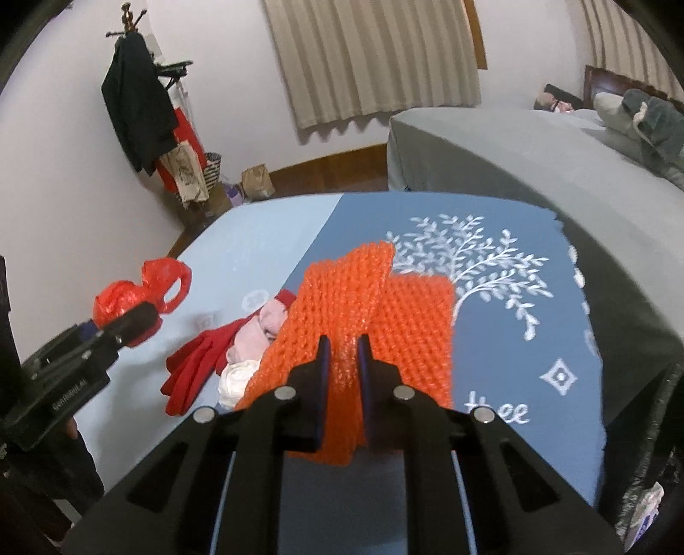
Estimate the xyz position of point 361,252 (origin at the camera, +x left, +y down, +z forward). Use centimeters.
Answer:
(-1.1, -1.8, 16.3)

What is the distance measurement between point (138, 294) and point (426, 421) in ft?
0.614

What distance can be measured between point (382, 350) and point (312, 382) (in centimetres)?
8.4

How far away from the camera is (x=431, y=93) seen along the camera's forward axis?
1576 millimetres

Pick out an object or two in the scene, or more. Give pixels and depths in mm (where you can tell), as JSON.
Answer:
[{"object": "white crumpled wad", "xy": [240, 376], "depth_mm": 147}, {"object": "orange bubble-wrap sheet", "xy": [376, 308]}, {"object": "red glove", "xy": [197, 363], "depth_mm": 200}, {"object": "black-lined bin", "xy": [654, 491]}, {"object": "pink wad", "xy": [265, 329], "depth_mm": 195}]

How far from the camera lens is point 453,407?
150 mm

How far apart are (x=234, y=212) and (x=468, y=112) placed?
1349 millimetres

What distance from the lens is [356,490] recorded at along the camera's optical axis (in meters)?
0.123

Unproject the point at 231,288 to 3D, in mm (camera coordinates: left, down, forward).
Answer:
(137, 10, 299)

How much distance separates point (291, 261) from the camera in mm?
311

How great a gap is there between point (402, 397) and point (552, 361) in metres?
0.162

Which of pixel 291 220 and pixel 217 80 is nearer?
pixel 291 220

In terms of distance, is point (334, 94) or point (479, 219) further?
point (334, 94)

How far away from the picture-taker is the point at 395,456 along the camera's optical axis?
5.32 inches

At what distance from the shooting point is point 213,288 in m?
0.309

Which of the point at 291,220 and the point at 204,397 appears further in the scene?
the point at 291,220

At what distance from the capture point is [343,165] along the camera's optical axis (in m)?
1.952

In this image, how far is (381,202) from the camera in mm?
366
